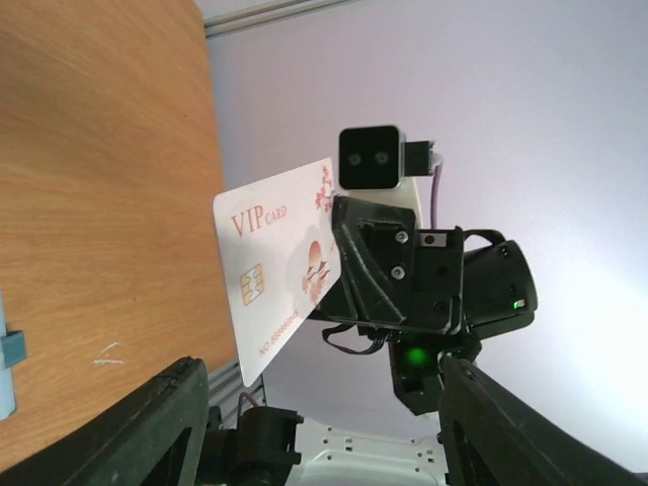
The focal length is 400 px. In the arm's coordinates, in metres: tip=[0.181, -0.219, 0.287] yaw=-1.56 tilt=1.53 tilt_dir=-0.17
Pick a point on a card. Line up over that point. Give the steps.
Card: pixel (279, 255)
Where the gripper would land: left of the image
Gap right in the image ≈ -0.010 m, ignoring height (the point only appears right of the landing spot because of the viewpoint)
Gap up in the image ≈ 0.039 m
Image right, in the arm's axes = (cos(yaw), sin(yaw)) = (cos(-1.56), sin(-1.56)) = (0.011, -1.000)
Image up, in the arm's axes = (-sin(yaw), cos(yaw)) = (1.000, 0.011)
Move = gap right * image right + gap up * image up = -0.010 * (0.011, -1.000) + 0.039 * (1.000, 0.011) = (0.039, 0.010) m
New position = tip + move = (0.181, -0.219) + (0.039, 0.010) = (0.220, -0.209) m
Length of the move = sqrt(0.039^2 + 0.010^2) = 0.040 m
Already lined up (within 0.02 m)? 0.040 >= 0.02, so no
